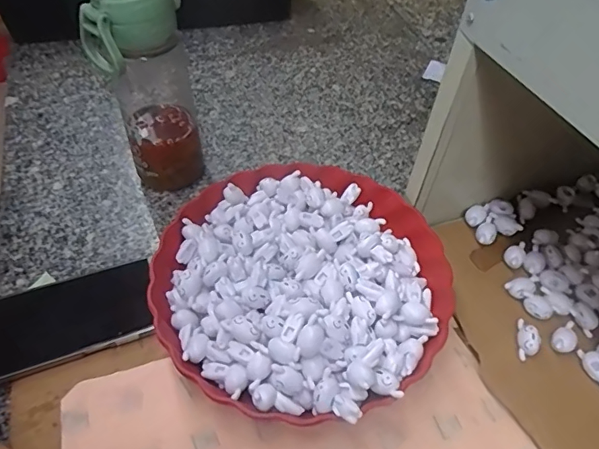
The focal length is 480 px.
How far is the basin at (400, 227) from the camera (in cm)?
41.7
